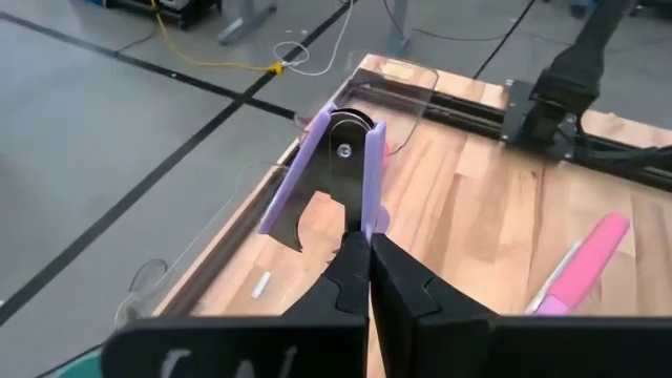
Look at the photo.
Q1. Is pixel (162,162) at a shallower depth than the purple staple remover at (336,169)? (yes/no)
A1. no

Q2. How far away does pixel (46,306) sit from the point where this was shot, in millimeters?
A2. 1266 mm from the camera.

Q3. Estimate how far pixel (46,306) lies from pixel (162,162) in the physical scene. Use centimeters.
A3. My estimate is 77.5 cm.

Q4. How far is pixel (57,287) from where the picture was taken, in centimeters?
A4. Estimated at 131.4 cm.

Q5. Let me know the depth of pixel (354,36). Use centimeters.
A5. Close to 261.3 cm.

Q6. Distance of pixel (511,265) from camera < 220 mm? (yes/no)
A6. no

